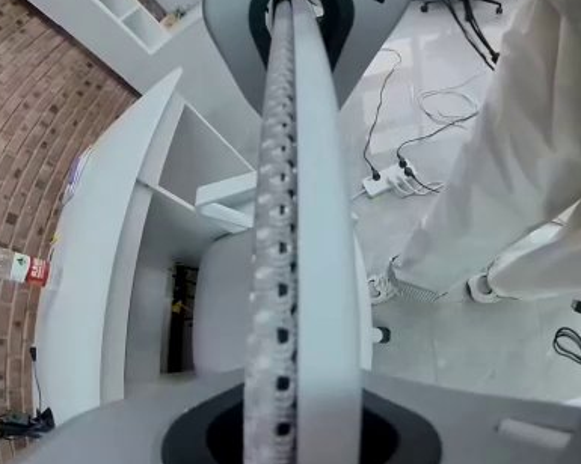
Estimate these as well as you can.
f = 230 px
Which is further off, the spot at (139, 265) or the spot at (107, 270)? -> spot at (139, 265)
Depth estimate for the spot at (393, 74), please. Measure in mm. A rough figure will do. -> 1151
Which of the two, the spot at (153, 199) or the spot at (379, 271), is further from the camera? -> spot at (379, 271)
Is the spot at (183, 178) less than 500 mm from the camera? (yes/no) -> No
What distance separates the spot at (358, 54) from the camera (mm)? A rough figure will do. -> 101
